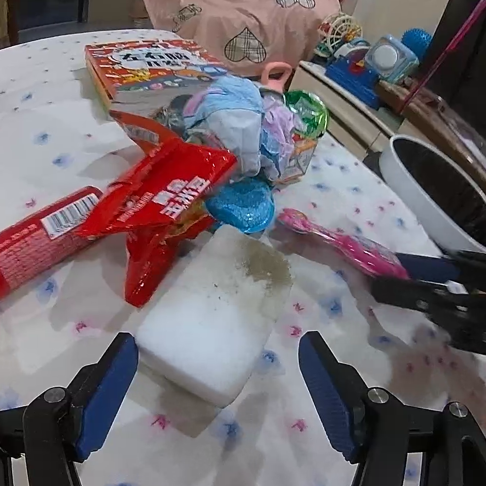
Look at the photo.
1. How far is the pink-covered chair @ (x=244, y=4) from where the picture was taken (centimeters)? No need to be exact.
The pink-covered chair @ (x=244, y=4) sits about 105 cm away.
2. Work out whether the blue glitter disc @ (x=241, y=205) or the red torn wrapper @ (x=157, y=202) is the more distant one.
The blue glitter disc lies farther out.
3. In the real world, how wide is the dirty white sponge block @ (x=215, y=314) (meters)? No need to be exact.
Approximately 0.05 m.
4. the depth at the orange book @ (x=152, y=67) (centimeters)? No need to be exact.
The orange book @ (x=152, y=67) sits about 27 cm away.
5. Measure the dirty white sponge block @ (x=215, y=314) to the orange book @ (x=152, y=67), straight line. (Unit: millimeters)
About 278 mm, straight-line.
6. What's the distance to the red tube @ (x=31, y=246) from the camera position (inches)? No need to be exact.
It's about 5 in away.
